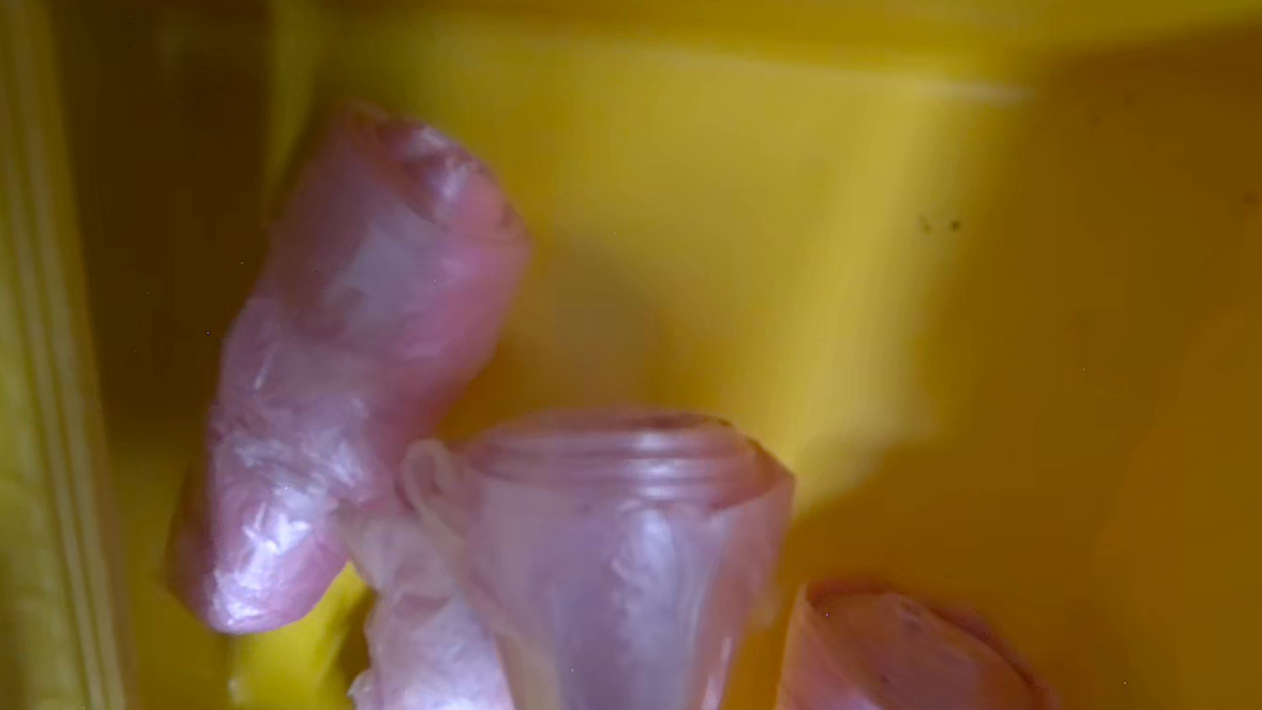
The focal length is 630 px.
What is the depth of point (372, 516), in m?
0.104
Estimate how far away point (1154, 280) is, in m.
0.091
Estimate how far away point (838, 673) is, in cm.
9.4
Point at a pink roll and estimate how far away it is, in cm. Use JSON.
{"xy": [369, 323], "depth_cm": 9.8}
